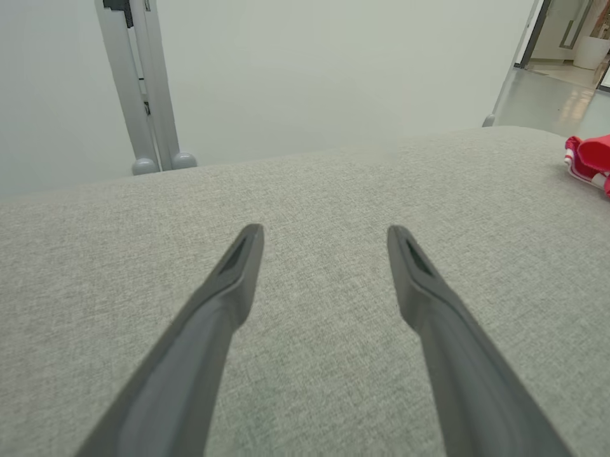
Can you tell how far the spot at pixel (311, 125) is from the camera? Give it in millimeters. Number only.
691
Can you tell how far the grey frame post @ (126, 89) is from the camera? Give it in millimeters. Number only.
495
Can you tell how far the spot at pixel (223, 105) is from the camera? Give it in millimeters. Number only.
577
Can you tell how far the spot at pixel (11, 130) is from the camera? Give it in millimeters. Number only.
453
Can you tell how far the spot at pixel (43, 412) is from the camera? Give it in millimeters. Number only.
113
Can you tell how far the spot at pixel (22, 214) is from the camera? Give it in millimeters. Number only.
212
